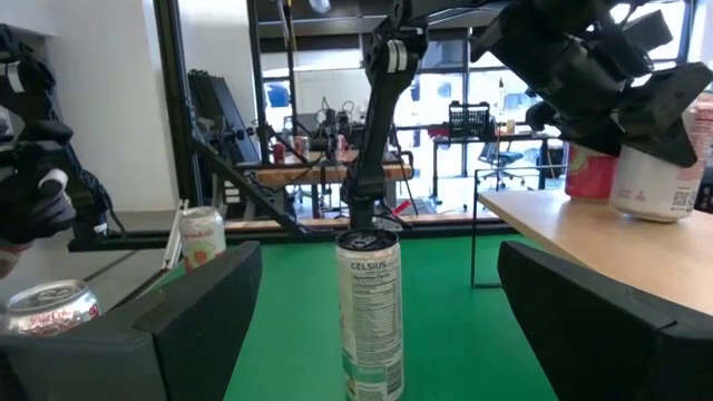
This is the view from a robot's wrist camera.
Q: Would the silver Diet Coke can near 52,306 have to move rightward in the image to sit directly above or below the tall white can near 368,246?
(1) yes (2) no
A: 1
Q: If you pan a magnifier upward starting at the photo's bottom edge, which of the tall white can near 368,246 or the red-and-white can near 593,165 does it pass over first?
(1) the red-and-white can (2) the tall white can
A: 2
Q: If the photo were rotated 180 degrees, which side of the silver Diet Coke can near 52,306 would the tall white can near 368,246 be on, right or left?
(1) left (2) right
A: 1
Q: If the image is covered over from the bottom upward, is the tall white can near 368,246 hidden before the red-and-white can near 593,165?
(1) yes (2) no
A: 1
Q: Is a leftward sweep from the image centre the one that risks meeting the red-and-white can near 593,165?
(1) yes (2) no
A: 2
